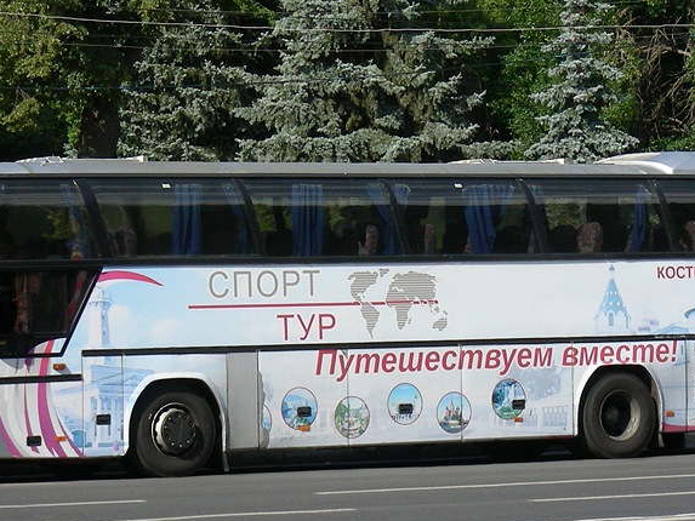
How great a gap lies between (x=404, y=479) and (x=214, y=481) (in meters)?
1.94

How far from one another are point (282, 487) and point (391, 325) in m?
3.18

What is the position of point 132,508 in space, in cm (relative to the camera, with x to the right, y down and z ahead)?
(-179, 207, 1431)

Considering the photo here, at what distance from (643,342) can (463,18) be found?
39.5 meters

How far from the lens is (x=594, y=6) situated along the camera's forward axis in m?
48.3

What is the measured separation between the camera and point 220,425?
1853 cm

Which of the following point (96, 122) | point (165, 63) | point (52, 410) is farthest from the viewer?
point (165, 63)

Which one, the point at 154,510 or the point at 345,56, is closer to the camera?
the point at 154,510

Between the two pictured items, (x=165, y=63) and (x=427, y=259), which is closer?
(x=427, y=259)

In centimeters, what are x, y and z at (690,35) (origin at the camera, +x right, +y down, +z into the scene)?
(1079, -707, 5397)

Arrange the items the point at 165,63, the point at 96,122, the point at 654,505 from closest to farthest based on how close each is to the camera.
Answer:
1. the point at 654,505
2. the point at 96,122
3. the point at 165,63

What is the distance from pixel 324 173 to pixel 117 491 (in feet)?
15.3

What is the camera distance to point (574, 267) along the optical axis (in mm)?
19865

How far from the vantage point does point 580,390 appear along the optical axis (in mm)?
19999

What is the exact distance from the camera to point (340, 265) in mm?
18948

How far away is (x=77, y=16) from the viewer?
1566 inches

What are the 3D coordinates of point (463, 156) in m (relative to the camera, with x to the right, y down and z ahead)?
(3.22, -2.87, 47.49)

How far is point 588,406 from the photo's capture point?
20.0 metres

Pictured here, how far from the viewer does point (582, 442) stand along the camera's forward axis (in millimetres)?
20315

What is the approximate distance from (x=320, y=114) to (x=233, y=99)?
4026 mm

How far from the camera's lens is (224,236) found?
1845 cm

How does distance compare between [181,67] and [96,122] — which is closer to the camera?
[96,122]

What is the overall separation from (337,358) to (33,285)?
3.48m
